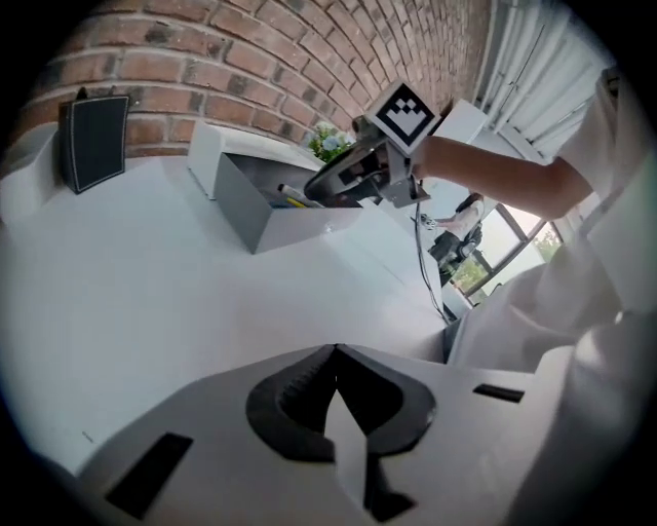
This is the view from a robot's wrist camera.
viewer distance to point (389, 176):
16.7cm
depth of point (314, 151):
37.3cm
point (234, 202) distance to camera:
14.7cm
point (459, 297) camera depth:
217.2cm
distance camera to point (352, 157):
17.0cm
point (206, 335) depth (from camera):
8.5cm
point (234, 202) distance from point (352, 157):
15.0cm
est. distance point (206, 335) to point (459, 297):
312.8cm
